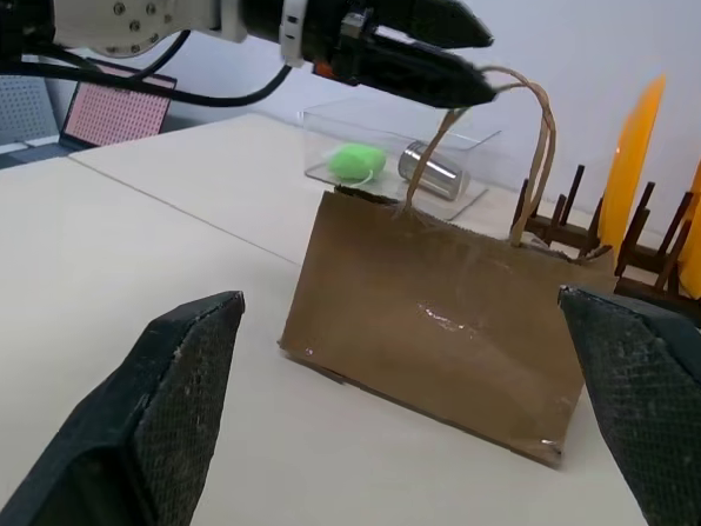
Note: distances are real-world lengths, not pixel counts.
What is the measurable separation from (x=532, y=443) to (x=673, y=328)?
23.9 centimetres

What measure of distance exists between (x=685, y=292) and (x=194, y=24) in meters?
0.482

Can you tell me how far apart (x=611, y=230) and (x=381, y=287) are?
0.252 metres

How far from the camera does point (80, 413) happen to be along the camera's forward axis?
61 millimetres

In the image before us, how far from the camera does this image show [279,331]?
0.369 m

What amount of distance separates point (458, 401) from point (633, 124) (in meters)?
0.299

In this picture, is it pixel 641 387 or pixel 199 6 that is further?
pixel 199 6

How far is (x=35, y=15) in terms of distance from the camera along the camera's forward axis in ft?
0.647

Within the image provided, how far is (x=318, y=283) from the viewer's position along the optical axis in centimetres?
32.6

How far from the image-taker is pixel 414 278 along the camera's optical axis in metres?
0.302

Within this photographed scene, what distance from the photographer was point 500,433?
28.8 centimetres

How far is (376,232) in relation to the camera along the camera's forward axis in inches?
12.18

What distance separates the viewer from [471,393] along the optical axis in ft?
0.959

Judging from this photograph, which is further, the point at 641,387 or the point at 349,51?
the point at 349,51

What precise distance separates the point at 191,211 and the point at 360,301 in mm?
298

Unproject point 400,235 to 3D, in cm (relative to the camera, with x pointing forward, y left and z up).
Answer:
(30.4, -3.3, 1.8)

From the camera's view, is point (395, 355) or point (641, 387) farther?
point (395, 355)

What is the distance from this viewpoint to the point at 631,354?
0.252 feet

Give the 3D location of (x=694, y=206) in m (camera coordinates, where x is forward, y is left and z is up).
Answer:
(0.425, -0.321, 0.053)

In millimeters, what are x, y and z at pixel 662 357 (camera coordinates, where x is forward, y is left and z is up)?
(69, -47, -14)

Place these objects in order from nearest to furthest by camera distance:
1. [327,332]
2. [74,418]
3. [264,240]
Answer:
[74,418] → [327,332] → [264,240]

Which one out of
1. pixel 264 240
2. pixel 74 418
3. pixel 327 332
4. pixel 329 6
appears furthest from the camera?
pixel 264 240

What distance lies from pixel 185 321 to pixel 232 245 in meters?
0.404
